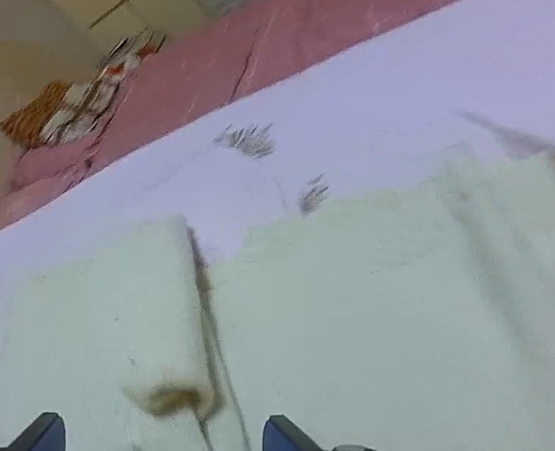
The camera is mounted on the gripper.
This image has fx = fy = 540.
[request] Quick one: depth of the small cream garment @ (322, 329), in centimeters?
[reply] roughly 20.4 cm
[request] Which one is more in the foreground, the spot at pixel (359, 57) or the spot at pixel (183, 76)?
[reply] the spot at pixel (359, 57)
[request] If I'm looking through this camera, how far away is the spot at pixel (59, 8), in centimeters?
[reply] roughly 242.6 cm
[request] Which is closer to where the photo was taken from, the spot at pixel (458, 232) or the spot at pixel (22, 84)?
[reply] the spot at pixel (458, 232)
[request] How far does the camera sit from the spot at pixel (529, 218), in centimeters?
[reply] roughly 18.7 cm
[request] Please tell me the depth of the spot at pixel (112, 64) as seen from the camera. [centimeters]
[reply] roughly 237.8 cm
